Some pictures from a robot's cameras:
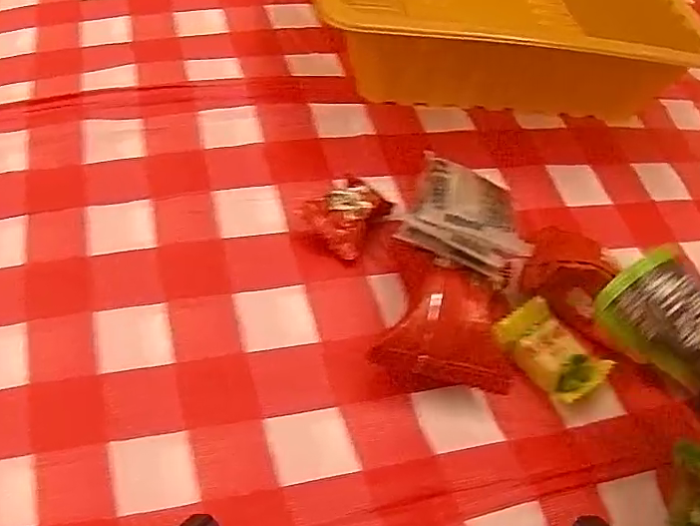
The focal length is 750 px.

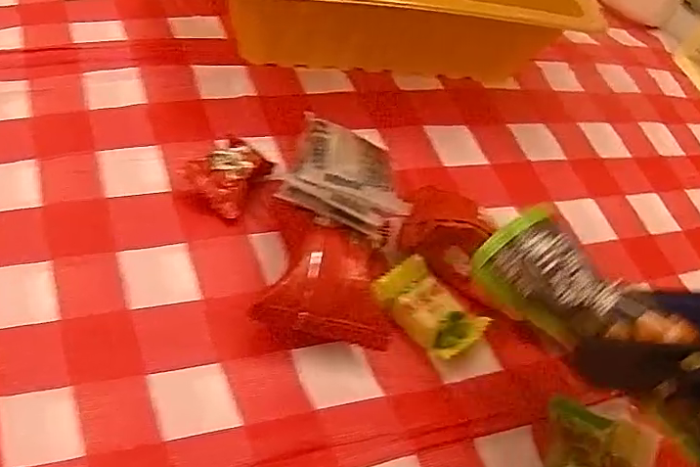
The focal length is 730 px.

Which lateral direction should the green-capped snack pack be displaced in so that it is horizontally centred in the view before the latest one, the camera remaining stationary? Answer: left
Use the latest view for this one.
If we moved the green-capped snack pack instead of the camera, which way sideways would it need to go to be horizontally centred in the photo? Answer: left
